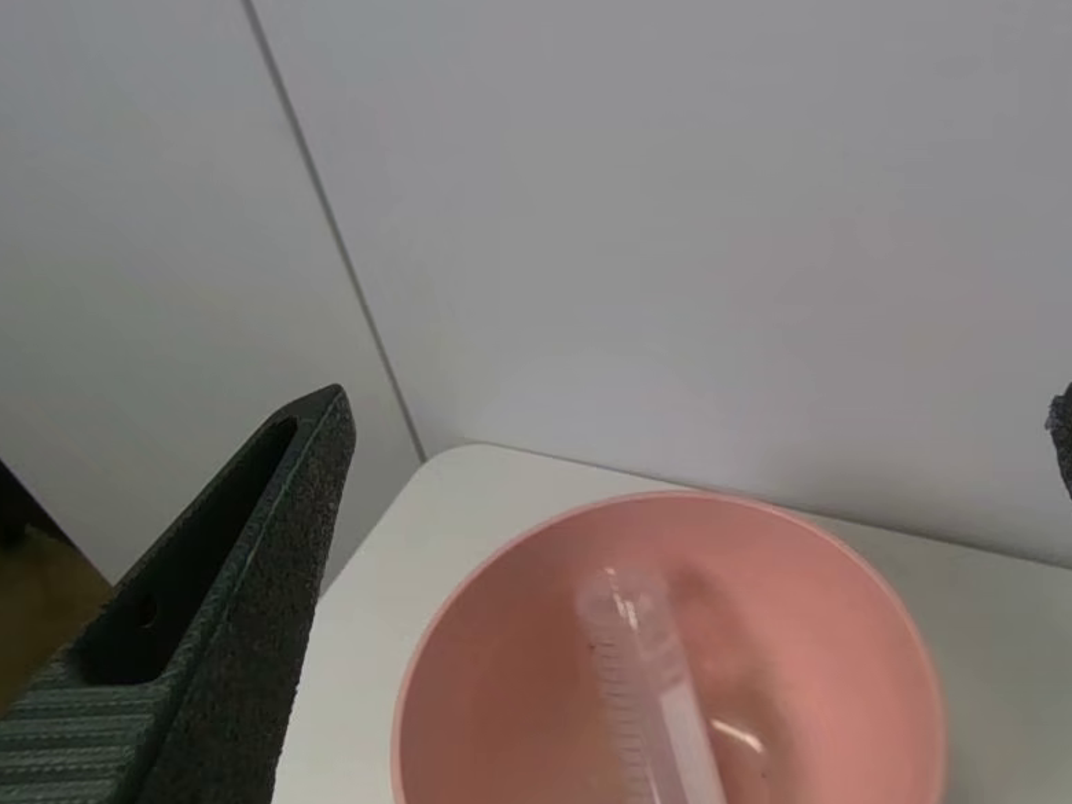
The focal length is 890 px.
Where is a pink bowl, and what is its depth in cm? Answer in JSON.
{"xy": [808, 659], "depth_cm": 29.3}
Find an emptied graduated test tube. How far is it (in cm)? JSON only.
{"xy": [674, 796], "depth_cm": 28.7}
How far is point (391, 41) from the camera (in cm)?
28.7
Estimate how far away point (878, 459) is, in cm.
34.7
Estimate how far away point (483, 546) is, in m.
0.398
